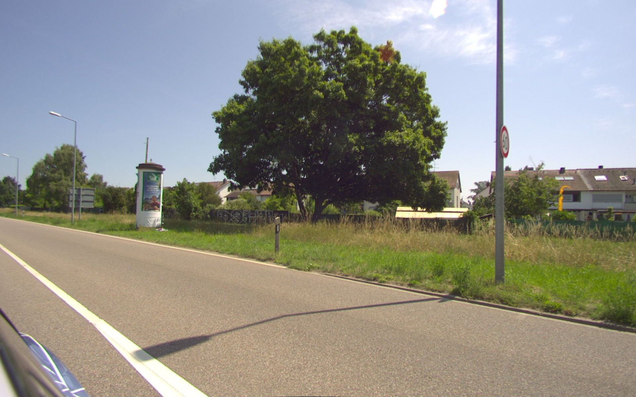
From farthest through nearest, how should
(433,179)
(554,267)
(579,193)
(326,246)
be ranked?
(579,193), (433,179), (326,246), (554,267)

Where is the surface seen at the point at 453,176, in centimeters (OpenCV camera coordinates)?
(2660, -389, 6233)

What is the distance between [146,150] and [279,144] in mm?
30134

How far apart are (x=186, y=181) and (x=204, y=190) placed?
26007mm

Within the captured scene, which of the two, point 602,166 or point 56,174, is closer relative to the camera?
point 602,166

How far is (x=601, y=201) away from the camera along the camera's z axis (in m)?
49.7

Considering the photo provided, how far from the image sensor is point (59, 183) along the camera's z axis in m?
67.6

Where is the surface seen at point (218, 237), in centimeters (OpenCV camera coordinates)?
(-462, 189, 1623)

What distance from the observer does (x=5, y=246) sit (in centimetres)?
1287

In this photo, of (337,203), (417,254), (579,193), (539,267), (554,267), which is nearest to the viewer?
(539,267)

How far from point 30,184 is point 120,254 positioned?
76.8m

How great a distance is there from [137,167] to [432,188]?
21277 millimetres

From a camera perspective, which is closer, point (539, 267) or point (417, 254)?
point (539, 267)

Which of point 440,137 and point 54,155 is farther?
point 54,155

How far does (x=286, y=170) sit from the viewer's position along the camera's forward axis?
34.0 metres

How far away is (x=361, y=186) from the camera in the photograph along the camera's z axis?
27.3 meters

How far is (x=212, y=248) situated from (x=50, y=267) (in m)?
4.42

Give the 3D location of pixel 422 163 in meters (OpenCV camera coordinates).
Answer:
(6.59, -1.98, 19.96)

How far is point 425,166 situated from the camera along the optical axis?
2076cm

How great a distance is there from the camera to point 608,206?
4934cm

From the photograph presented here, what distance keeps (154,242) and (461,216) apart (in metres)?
25.3

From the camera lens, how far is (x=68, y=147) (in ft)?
235

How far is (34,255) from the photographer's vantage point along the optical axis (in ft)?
33.9
